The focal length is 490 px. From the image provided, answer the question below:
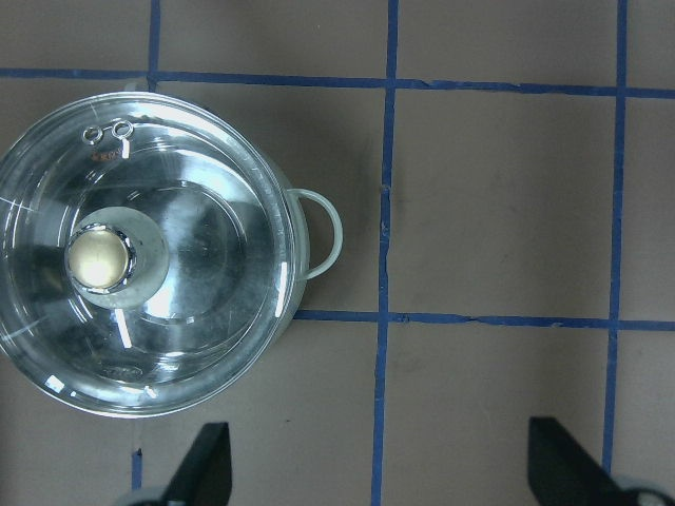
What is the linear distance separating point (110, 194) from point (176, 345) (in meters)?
0.150

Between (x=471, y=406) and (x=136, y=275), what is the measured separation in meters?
0.354

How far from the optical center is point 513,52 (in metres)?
0.498

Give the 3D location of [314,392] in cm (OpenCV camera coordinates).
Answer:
(-3.0, 14.6, 49.9)

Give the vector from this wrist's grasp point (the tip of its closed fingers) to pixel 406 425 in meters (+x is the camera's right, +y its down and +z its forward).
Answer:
(0.054, 0.120, 0.341)

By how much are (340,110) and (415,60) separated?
92 millimetres

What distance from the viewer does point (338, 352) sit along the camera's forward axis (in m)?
0.499

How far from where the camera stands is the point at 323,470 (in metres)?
0.500

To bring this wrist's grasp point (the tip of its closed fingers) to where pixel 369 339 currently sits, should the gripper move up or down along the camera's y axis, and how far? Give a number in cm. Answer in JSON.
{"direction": "down", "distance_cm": 3.2}

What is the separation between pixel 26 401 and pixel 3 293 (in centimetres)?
18.9

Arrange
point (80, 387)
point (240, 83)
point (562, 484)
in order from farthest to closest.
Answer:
1. point (240, 83)
2. point (80, 387)
3. point (562, 484)

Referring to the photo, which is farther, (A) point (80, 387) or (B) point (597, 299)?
(B) point (597, 299)

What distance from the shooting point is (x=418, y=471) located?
1.643ft

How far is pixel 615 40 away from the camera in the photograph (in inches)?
19.63

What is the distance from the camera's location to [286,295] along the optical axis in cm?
36.5

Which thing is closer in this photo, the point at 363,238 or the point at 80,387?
the point at 80,387

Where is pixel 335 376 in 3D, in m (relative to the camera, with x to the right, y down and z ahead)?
(-0.008, 0.130, 0.499)

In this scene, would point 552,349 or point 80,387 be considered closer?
point 80,387

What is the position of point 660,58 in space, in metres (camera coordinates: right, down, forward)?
(0.327, -0.198, 0.499)

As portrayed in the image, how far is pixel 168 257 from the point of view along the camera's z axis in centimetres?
33.6

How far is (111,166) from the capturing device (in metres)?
0.419

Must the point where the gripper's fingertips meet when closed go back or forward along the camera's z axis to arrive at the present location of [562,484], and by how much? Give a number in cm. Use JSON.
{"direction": "back", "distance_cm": 3.7}

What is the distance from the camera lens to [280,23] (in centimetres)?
49.5

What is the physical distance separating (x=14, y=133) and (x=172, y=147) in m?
0.211

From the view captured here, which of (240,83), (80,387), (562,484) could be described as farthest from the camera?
(240,83)

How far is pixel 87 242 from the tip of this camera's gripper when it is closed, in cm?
23.5

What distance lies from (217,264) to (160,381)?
0.117 metres
